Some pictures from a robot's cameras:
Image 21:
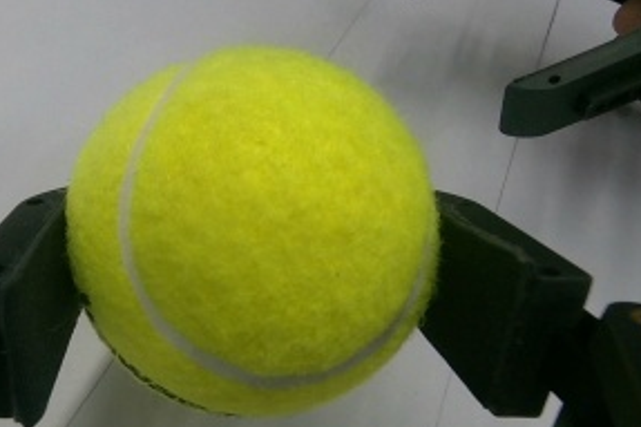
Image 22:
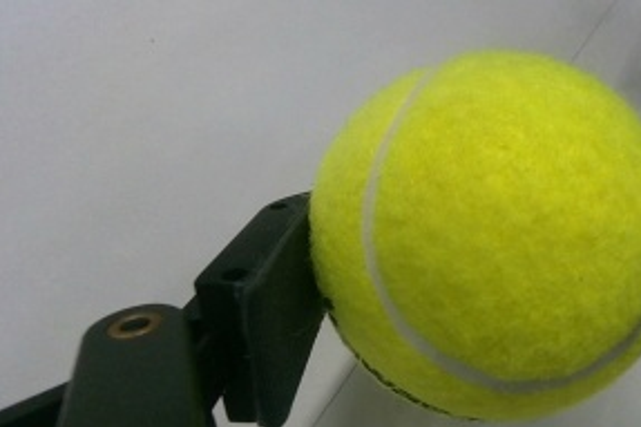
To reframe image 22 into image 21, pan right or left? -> Right.
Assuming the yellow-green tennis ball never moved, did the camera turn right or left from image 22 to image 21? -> Right.
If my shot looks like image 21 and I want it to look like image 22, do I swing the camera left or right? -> Left.
